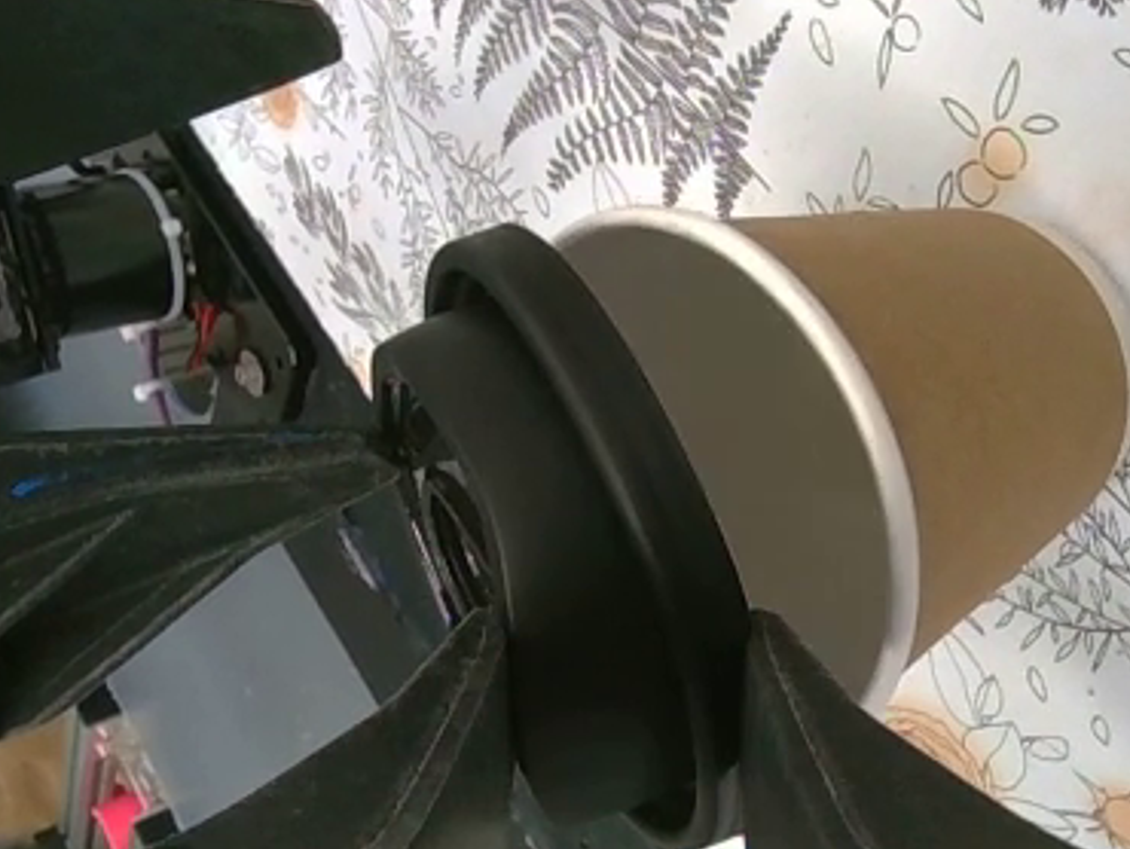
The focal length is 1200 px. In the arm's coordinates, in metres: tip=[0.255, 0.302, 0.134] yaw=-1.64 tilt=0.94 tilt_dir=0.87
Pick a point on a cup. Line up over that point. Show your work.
Cup: pixel (896, 392)
Going straight down, the gripper lands at: (1110, 425)
Offset right in the picture ~ 0.009 m (measured in the arm's xy plane; from this camera angle, the point appears left of the landing spot)
Offset up in the picture ~ 0.026 m
Picture right, in the arm's axes = (cos(yaw), sin(yaw)) = (cos(-1.64), sin(-1.64)) = (-0.069, -0.998)
Picture up, in the arm's axes = (-sin(yaw), cos(yaw)) = (0.998, -0.069)
Move = offset right * picture right + offset up * picture up = 0.009 * (-0.069, -0.998) + 0.026 * (0.998, -0.069) = (0.025, -0.011) m
New position = tip + move = (0.255, 0.302) + (0.025, -0.011) = (0.280, 0.291) m
Length of the move = sqrt(0.025**2 + (-0.011)**2) = 0.027 m
Lined up before the move (within 0.02 m)? 0.027 >= 0.02, so no
